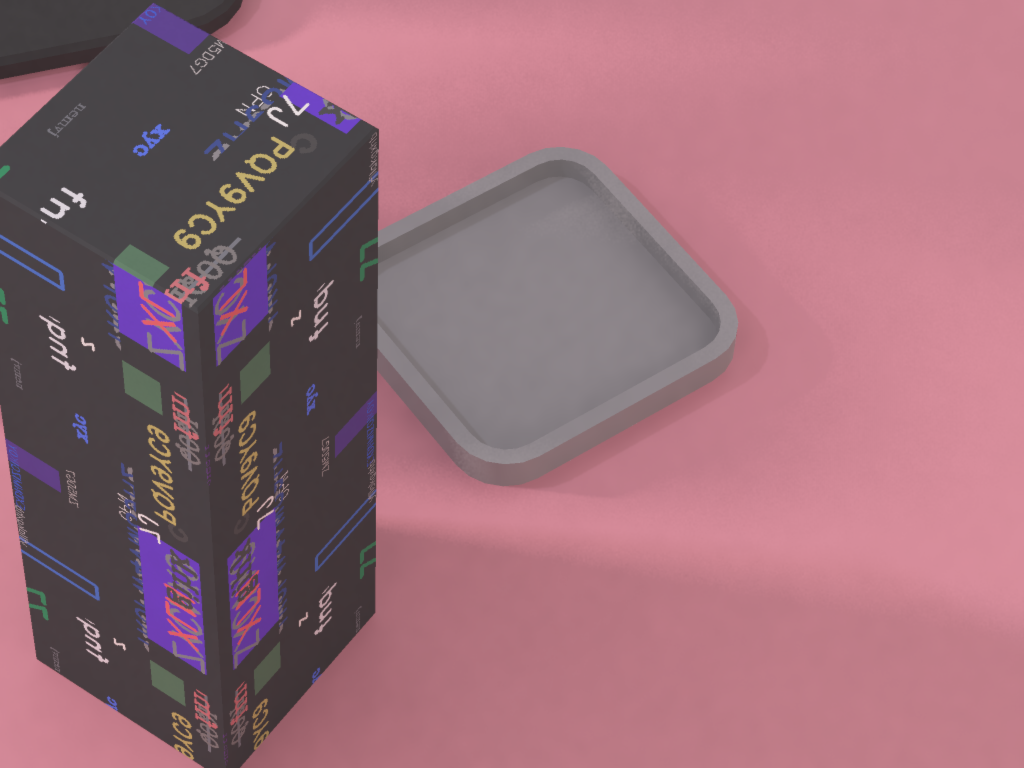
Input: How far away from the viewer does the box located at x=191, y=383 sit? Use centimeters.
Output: about 77.4 centimetres
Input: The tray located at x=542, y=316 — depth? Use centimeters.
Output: about 101.3 centimetres
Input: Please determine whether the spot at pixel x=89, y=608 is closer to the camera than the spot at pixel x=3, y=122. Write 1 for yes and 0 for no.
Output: 1
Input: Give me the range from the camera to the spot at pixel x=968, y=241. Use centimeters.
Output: about 104.0 centimetres
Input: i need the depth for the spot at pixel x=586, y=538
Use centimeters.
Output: about 96.9 centimetres
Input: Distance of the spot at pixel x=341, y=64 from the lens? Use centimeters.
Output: about 107.4 centimetres
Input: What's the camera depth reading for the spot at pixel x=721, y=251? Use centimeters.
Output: about 103.4 centimetres
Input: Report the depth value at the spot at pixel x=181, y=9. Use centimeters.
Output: about 107.2 centimetres
